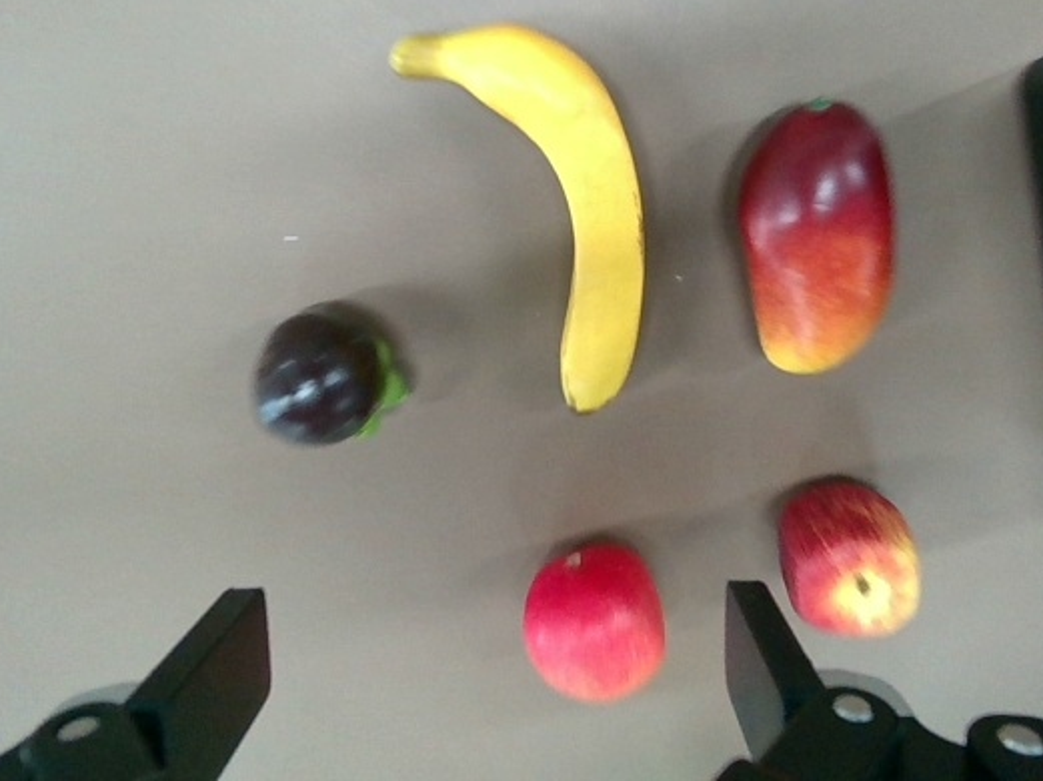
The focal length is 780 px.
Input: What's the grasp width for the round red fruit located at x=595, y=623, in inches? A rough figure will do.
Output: 3
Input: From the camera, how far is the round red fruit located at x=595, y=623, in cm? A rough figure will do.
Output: 39
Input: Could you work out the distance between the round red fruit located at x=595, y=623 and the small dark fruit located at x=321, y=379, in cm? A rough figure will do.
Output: 18
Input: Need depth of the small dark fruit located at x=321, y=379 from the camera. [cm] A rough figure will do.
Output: 35
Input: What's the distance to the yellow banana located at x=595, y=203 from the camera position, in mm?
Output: 329
